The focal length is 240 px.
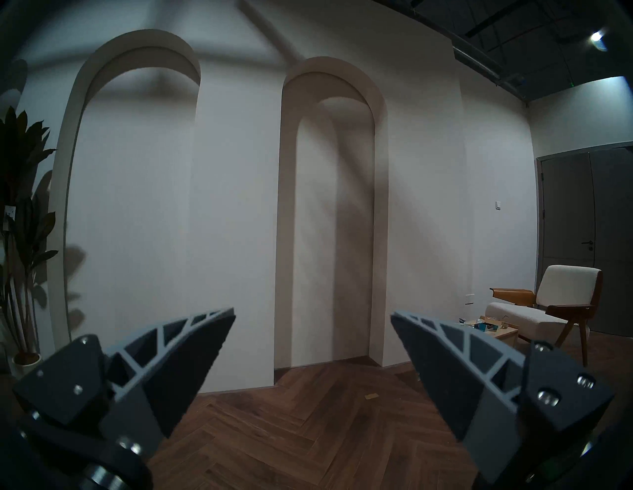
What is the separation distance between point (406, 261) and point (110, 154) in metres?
2.096

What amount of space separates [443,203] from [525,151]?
87.51 inches

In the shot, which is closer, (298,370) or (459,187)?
(298,370)

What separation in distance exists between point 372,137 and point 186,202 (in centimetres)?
146.1

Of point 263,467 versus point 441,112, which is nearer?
point 263,467

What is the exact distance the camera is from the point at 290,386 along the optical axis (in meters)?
1.422

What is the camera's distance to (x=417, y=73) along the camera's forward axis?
181.5cm

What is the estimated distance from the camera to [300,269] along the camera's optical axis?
5.523 feet

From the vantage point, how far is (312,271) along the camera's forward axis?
1714 millimetres

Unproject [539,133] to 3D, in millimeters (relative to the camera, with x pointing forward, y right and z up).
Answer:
(2749, 3209, 1592)

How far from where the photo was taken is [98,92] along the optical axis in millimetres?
1206

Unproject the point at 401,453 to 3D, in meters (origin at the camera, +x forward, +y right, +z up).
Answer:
(0.880, 0.374, -0.884)

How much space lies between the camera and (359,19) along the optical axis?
162.7cm

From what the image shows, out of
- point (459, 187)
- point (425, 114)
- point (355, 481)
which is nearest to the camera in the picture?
point (355, 481)

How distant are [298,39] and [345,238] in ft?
4.707

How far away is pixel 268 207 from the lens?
1.413 metres

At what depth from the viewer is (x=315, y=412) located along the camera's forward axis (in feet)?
3.858

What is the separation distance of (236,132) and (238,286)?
2.908 feet

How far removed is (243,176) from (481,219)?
2.425 metres

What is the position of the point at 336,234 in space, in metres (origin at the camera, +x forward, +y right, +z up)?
(1.778, 0.175, 0.078)

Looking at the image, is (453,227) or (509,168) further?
(509,168)

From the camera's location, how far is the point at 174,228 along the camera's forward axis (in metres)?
1.407

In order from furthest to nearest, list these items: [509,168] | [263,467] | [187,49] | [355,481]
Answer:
[509,168] > [187,49] > [263,467] > [355,481]
